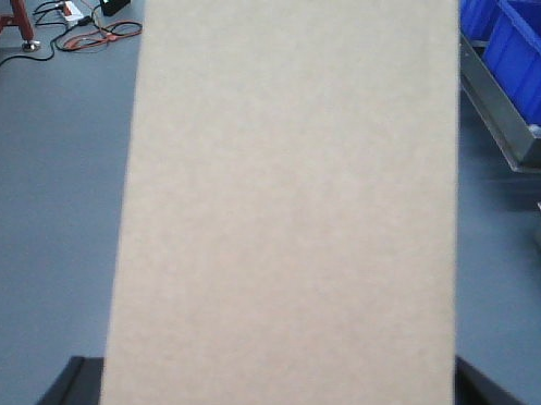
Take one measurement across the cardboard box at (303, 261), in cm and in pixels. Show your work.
Actual size ≈ 4.9 cm
Edge pixels: (118, 259), (454, 263)
Apparent size = √((454 − 118)² + (263 − 259)²) = 336 px
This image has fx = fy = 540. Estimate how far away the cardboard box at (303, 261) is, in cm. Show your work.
Depth = focal length × actual size ÷ apparent size = 540 × 4.9 ÷ 336 = 7.9 cm
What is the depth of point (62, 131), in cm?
177.3
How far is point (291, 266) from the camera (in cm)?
7.8
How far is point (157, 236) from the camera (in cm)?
7.9
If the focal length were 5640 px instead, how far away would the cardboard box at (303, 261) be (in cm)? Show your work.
Depth = focal length × actual size ÷ apparent size = 5640 × 4.9 ÷ 336 = 82.3 cm
